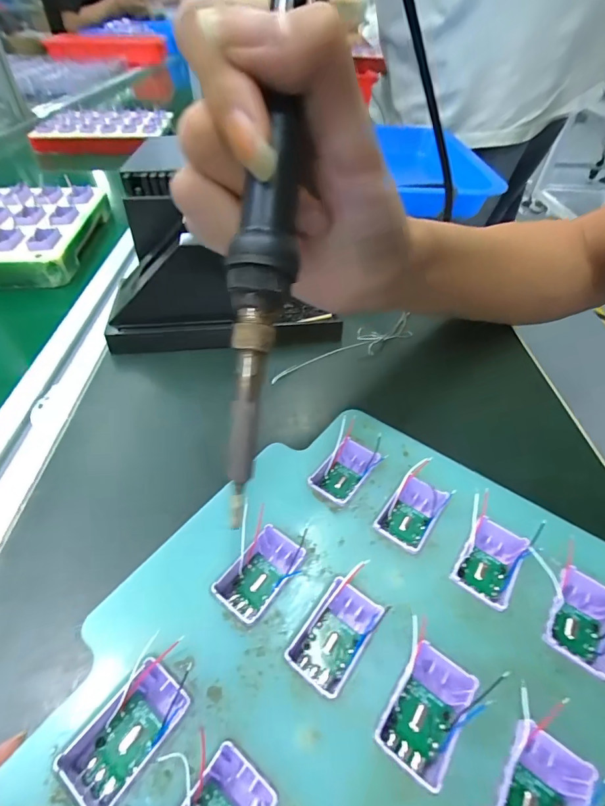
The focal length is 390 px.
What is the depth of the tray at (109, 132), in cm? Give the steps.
Opposite edges: (28, 133), (165, 132)
Physical size ≈ 23.1 cm
Size in pixels = √((165 − 28)² + (133 − 132)²) = 137 px
Depth = focal length × physical size ÷ size in pixels = 390 × 23.1 ÷ 137 = 65.8 cm
